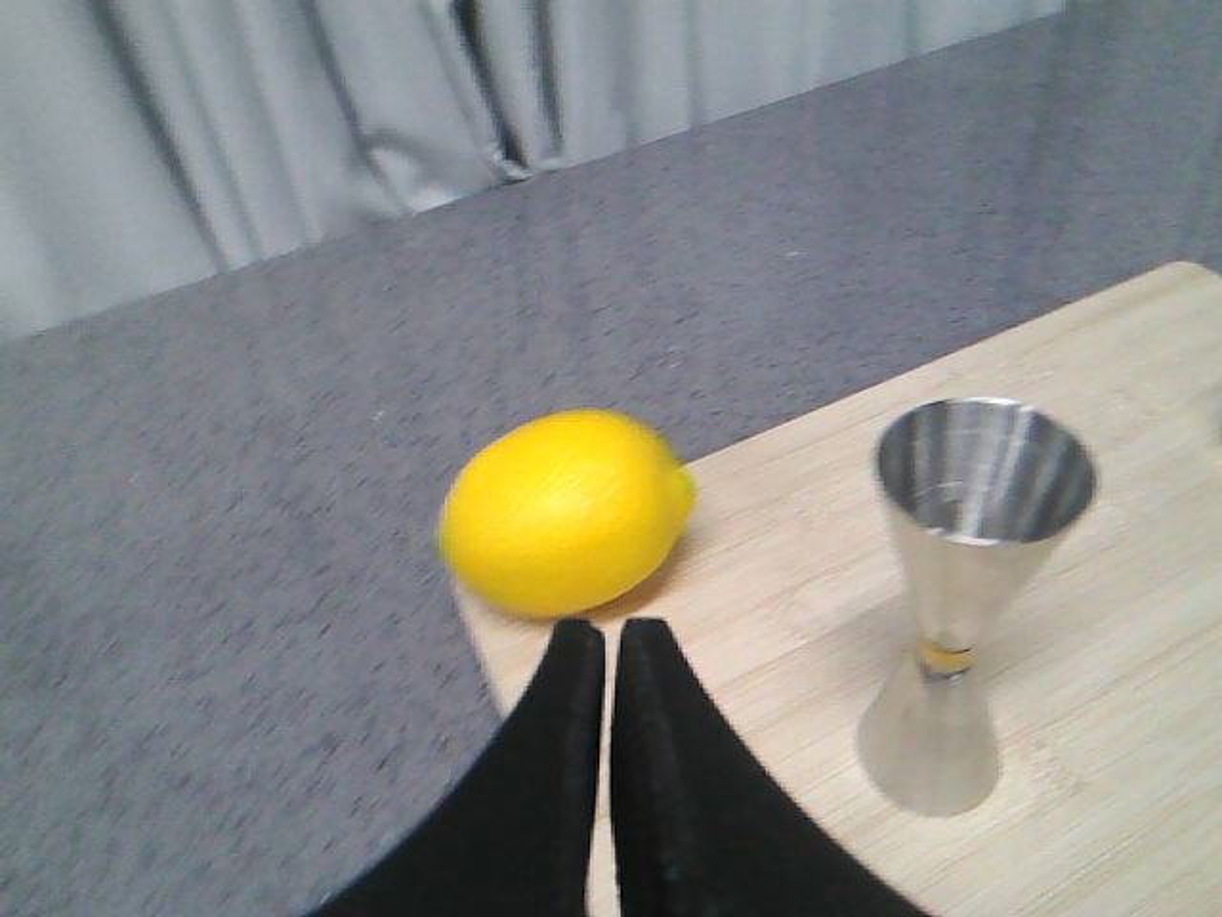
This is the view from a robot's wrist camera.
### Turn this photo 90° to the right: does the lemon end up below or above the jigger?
above

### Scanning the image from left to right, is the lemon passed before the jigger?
yes

